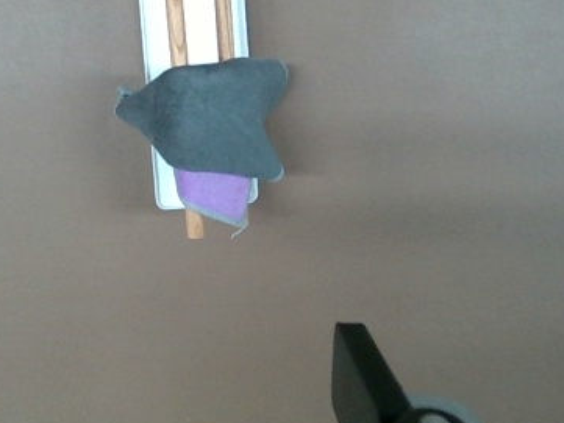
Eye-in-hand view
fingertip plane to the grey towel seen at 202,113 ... 32.9 centimetres
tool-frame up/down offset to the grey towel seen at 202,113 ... up by 4.6 centimetres
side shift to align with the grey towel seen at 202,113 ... right by 1.5 centimetres
